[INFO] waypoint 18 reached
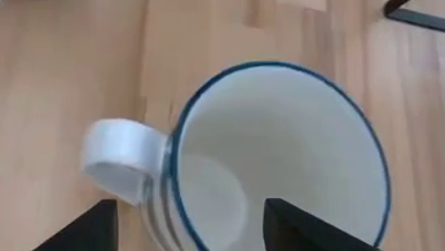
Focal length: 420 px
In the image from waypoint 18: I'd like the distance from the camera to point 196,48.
approx. 0.281 meters
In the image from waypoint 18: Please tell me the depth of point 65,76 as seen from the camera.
approx. 0.242 meters
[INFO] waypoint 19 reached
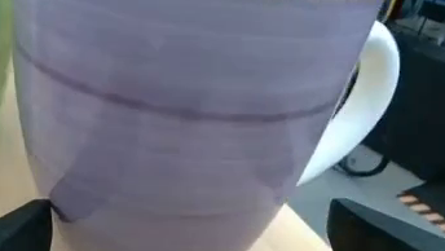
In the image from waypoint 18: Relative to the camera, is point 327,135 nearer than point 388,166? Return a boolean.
true
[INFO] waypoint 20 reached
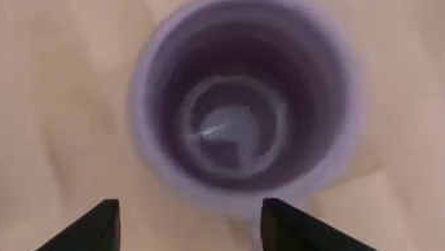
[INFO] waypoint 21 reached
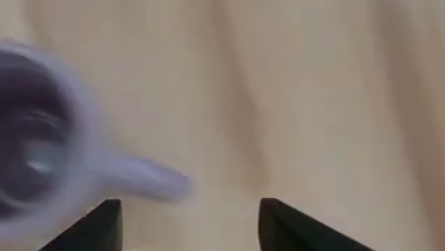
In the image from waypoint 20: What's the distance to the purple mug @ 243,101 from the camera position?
approx. 0.245 meters
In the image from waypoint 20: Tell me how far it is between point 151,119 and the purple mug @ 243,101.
approx. 0.105 meters
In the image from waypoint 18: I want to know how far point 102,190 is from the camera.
approx. 0.230 meters
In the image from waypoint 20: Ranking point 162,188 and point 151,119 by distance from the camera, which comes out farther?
point 162,188
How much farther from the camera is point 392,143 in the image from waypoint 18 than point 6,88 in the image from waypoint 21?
0.121 meters
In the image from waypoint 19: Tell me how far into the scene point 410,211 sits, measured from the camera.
approx. 1.941 meters
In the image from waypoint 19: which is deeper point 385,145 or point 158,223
point 385,145
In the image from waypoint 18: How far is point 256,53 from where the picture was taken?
approx. 0.298 meters
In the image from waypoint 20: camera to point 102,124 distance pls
approx. 0.252 meters
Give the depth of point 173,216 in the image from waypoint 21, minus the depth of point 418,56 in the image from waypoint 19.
-1.762 meters
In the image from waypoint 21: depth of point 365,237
approx. 0.311 meters
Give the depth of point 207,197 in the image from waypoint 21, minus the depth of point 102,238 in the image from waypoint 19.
0.184 meters
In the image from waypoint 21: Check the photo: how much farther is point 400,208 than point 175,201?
approx. 0.046 meters
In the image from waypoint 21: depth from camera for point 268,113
approx. 0.307 meters
